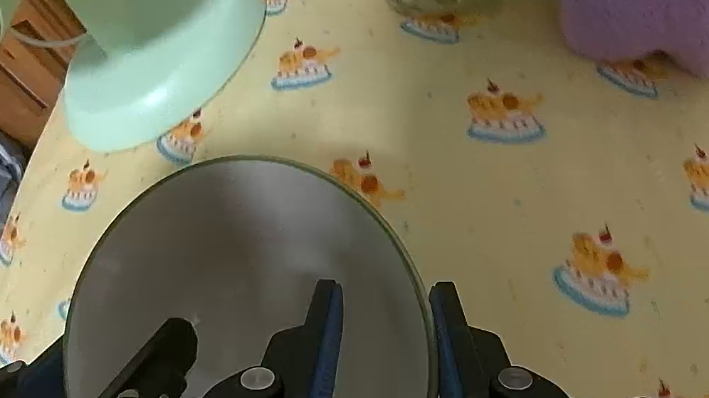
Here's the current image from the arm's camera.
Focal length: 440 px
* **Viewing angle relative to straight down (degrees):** 27
